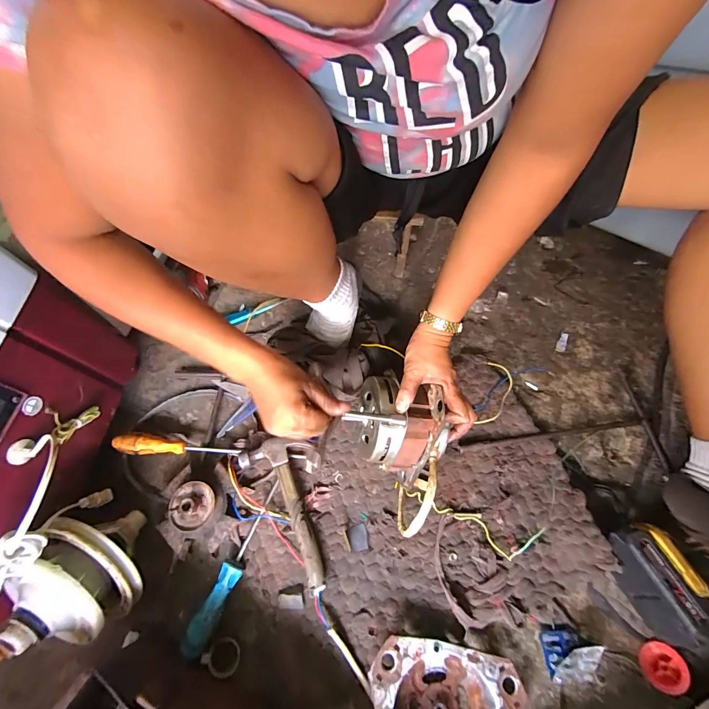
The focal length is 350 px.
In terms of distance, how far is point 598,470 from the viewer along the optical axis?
52.5cm

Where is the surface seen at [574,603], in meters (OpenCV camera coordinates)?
(0.281, 0.318, 0.445)

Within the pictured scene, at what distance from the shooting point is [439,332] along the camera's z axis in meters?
0.428

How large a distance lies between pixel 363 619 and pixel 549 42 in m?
0.590

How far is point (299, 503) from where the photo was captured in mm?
476

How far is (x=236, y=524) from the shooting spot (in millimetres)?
471

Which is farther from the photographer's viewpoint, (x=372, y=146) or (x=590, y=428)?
(x=590, y=428)

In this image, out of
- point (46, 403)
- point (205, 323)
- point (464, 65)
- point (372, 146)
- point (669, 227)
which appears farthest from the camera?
point (669, 227)

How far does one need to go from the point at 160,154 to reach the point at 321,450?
447 millimetres

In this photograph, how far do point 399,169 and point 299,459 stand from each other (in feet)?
1.347

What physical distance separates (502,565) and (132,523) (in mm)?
496

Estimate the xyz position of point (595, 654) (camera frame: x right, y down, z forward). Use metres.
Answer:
(0.270, 0.337, 0.390)

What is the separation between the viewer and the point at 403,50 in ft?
0.620

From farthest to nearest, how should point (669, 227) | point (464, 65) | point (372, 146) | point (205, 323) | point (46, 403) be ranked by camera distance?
point (669, 227) > point (46, 403) > point (205, 323) > point (372, 146) > point (464, 65)

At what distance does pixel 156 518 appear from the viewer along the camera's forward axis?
1.656 ft

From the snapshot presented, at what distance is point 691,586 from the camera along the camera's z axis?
38.0 centimetres

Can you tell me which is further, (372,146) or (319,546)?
(319,546)

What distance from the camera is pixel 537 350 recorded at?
613 mm

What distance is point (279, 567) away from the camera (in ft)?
1.525

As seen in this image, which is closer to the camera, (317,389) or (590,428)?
(317,389)

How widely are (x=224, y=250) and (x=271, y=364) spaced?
0.184 m

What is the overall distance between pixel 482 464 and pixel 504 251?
316 mm

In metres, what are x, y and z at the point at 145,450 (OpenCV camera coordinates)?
(-0.312, 0.144, 0.520)
